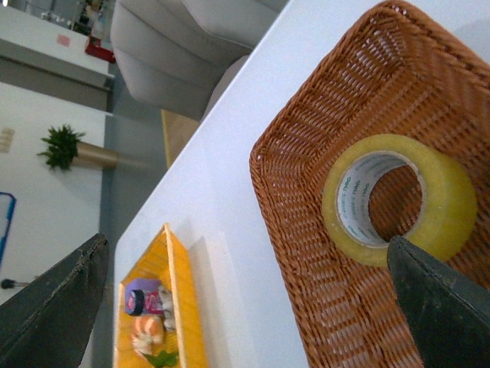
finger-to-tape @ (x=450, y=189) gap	21.1 cm
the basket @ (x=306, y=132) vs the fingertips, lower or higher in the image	higher
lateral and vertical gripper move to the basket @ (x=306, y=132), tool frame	right by 9.5 cm and down by 9.7 cm
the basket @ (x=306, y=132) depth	40.8 cm
